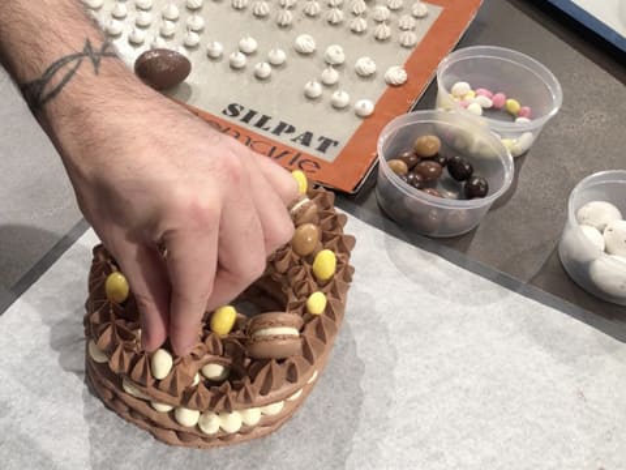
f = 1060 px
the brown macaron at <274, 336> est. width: 3 centimeters
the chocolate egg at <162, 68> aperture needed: 4 centimeters
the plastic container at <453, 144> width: 11 centimeters
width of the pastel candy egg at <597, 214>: 2 centimeters
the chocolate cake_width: 17 centimeters
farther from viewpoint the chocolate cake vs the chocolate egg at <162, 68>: The chocolate egg
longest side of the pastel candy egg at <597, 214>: 4 centimeters
